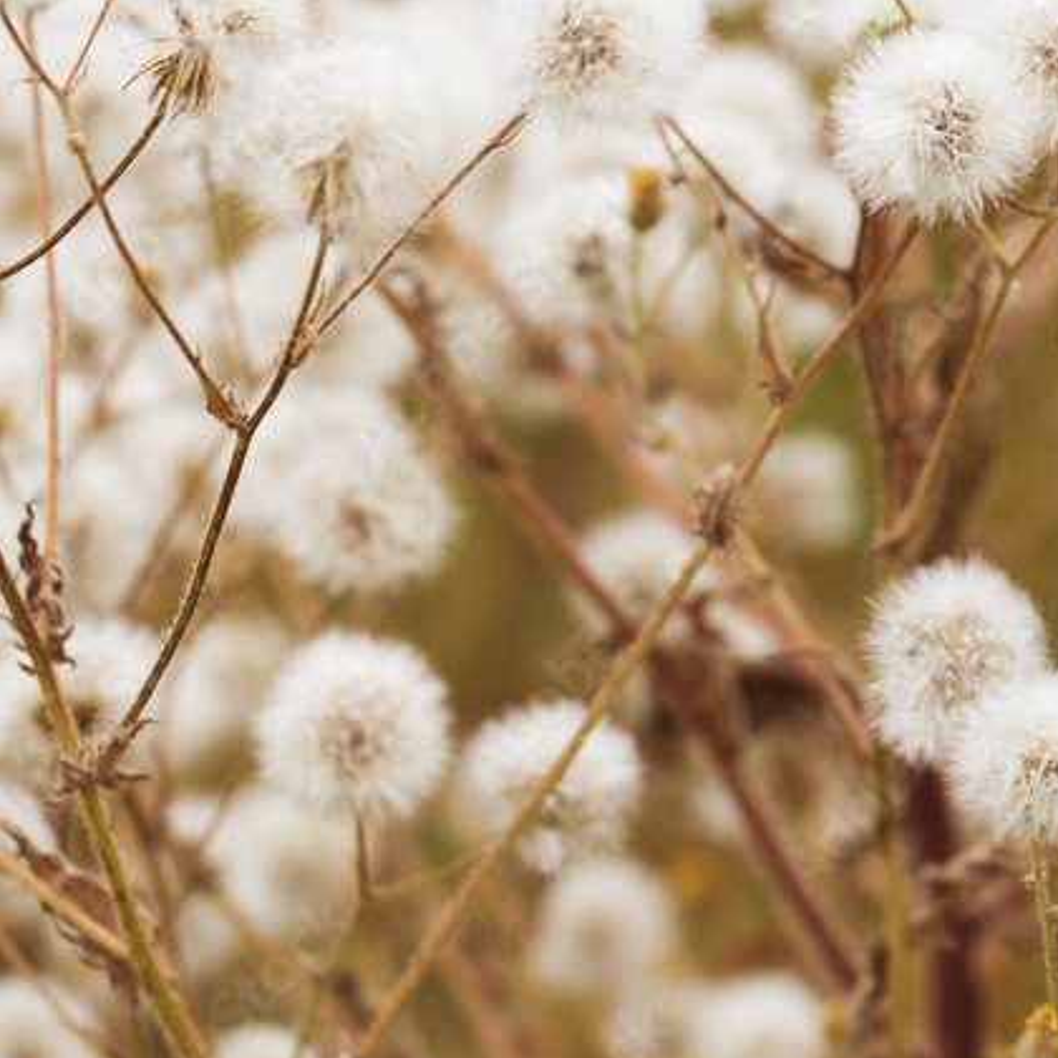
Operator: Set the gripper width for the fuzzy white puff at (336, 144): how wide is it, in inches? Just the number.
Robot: 0.9
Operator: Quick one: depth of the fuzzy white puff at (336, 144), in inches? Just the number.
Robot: 10.3
